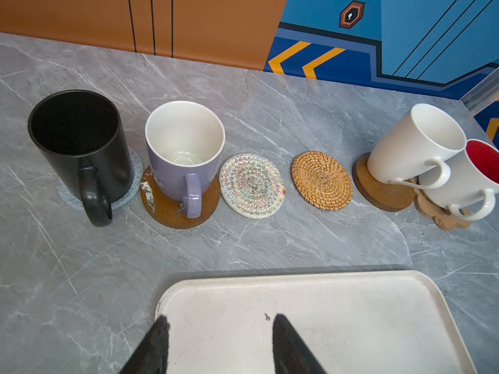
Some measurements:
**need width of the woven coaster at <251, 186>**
101 millimetres

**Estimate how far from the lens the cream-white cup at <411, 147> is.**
318 millimetres

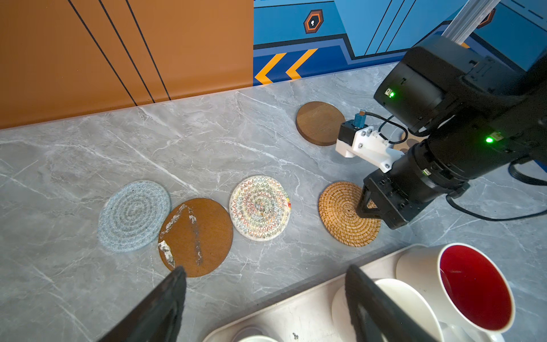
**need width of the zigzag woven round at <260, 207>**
102 millimetres

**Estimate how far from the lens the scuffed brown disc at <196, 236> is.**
292 millimetres

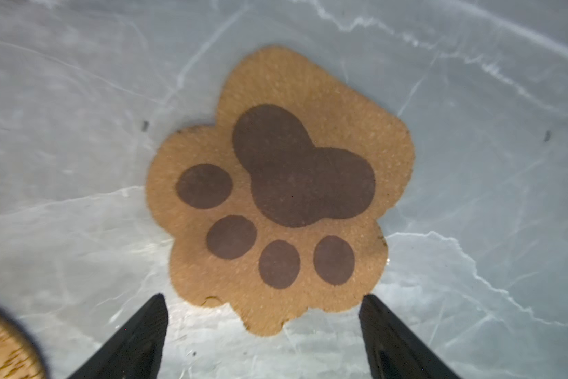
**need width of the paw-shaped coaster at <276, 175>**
114 millimetres

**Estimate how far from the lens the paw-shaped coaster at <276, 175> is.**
103 millimetres

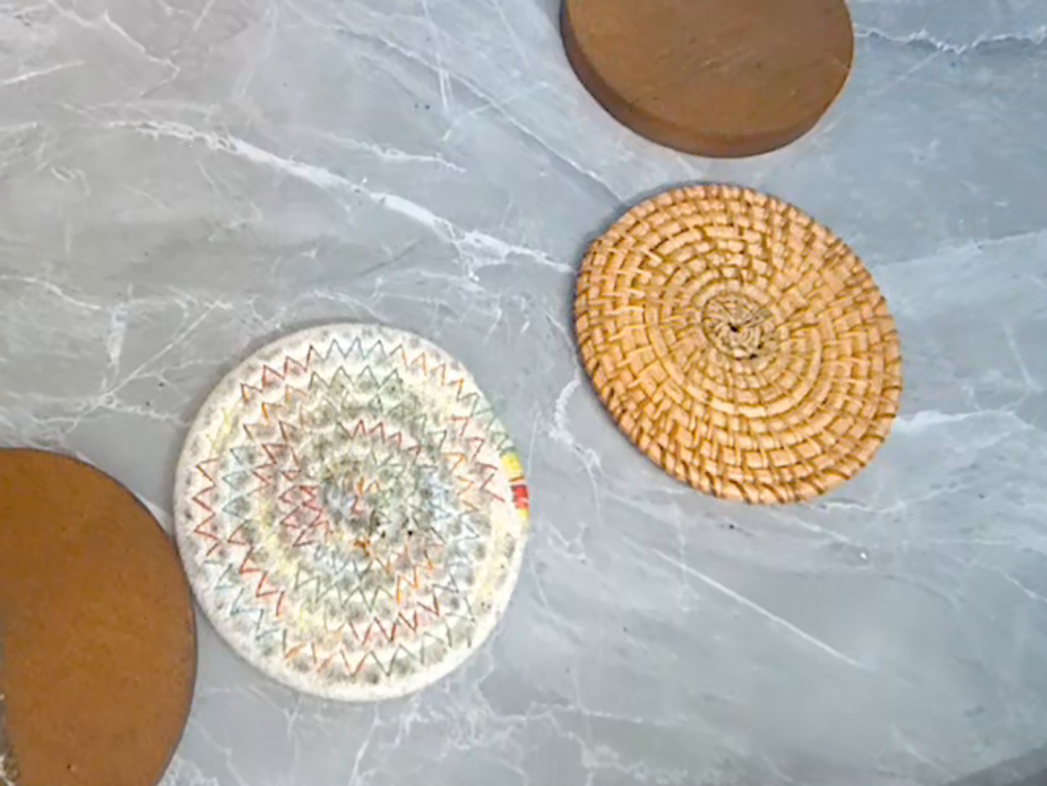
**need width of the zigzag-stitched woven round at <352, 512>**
102 millimetres

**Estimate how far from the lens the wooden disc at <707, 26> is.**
398 millimetres

